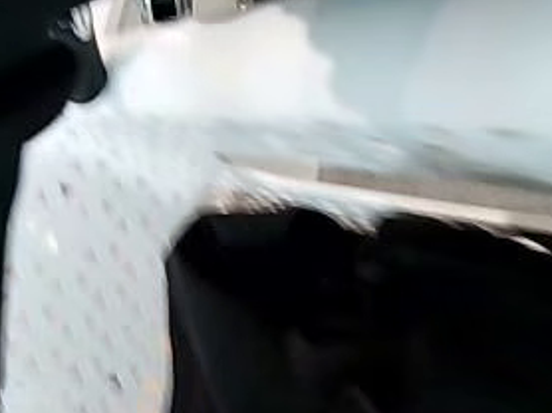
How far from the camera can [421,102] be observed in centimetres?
9.7

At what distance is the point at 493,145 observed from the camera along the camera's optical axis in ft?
0.313

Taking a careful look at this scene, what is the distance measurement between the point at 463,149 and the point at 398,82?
0.014 metres

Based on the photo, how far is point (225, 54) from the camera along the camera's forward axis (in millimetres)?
137

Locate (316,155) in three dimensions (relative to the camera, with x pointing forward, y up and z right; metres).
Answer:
(0.134, 0.011, 0.008)

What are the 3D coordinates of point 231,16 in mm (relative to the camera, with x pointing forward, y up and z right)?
(144, 43, -10)

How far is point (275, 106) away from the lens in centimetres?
12.7

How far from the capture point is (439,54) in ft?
0.321

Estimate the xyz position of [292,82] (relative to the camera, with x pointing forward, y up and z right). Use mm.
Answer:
(122, 24, 3)

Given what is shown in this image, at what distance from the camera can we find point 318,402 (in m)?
0.200

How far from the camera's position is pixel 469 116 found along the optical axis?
94mm

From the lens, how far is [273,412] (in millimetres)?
198

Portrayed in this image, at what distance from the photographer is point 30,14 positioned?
5.2cm

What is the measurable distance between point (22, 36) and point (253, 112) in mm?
86

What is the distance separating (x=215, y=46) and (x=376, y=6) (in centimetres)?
4.2
